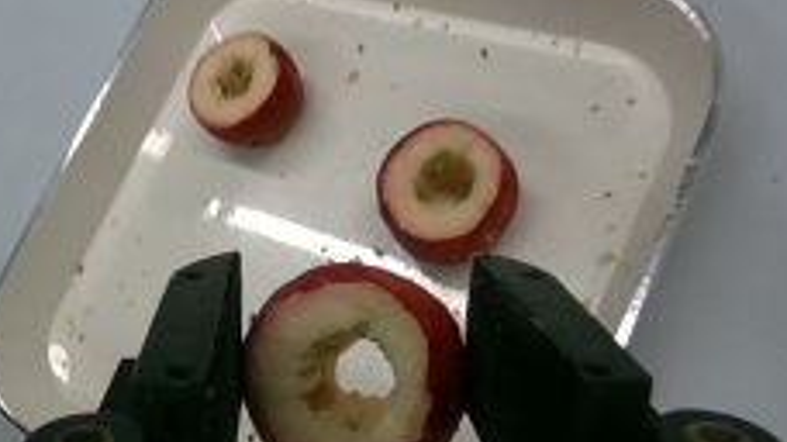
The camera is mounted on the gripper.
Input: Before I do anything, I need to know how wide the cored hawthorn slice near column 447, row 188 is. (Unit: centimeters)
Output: approximately 2.9 cm
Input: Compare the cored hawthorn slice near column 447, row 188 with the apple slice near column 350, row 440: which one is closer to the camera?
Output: the apple slice
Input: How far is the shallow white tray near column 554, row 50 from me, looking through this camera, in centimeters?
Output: approximately 17.8 cm
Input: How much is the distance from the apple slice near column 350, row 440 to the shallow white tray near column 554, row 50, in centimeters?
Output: approximately 13.2 cm
